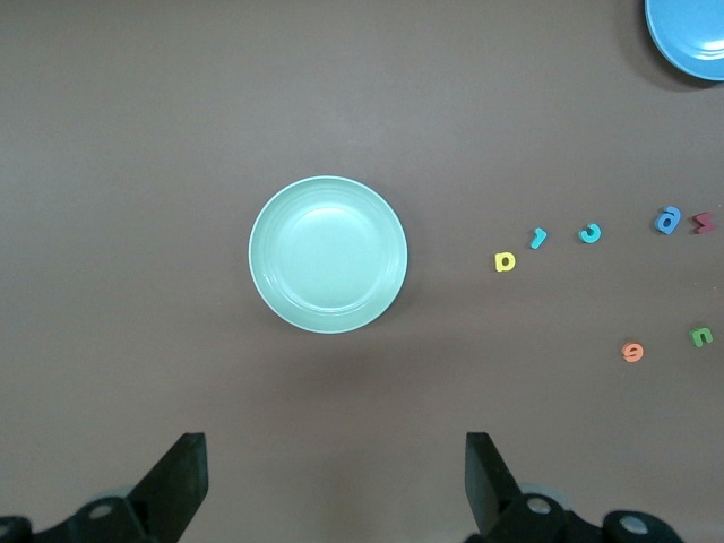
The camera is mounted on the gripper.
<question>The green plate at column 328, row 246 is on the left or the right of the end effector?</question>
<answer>I'm going with left.</answer>
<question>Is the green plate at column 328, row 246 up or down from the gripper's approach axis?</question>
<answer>Move the gripper up.</answer>
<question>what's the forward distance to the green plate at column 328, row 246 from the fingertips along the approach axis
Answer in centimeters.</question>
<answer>The green plate at column 328, row 246: 40.6 cm.</answer>
